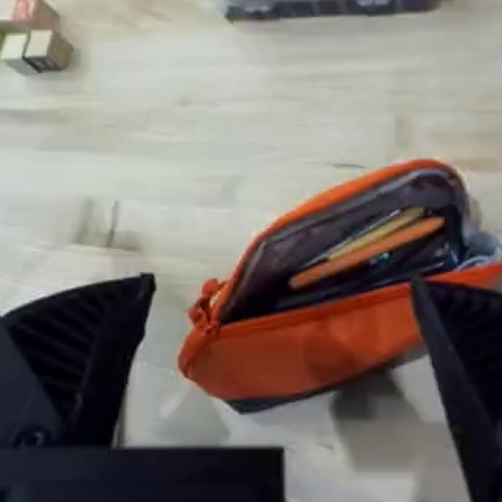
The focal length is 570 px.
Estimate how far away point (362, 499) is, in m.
0.387
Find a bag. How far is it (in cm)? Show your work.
Position in the image: (282, 341)
Endpoints: (193, 380), (468, 205)
Size in the image = √((468 − 193)² + (380 − 205)²) = 326 px
Actual size ≈ 21.9 cm
Distance from the camera = focal length × actual size ÷ size in the image = 570 × 21.9 ÷ 326 = 38.3 cm
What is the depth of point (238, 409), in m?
0.429
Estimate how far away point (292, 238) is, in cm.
35.9
